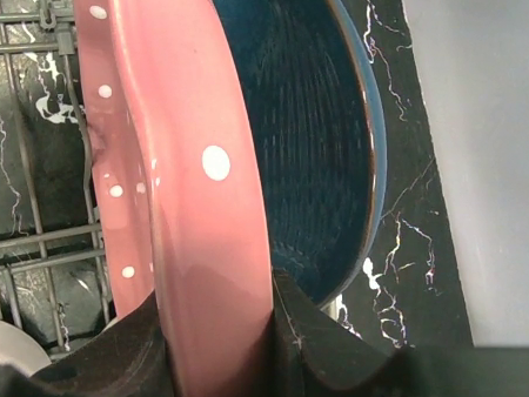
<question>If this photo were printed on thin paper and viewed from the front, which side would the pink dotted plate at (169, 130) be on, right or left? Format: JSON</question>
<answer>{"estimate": "left"}</answer>
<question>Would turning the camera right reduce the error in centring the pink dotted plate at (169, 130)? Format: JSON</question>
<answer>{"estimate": "no"}</answer>
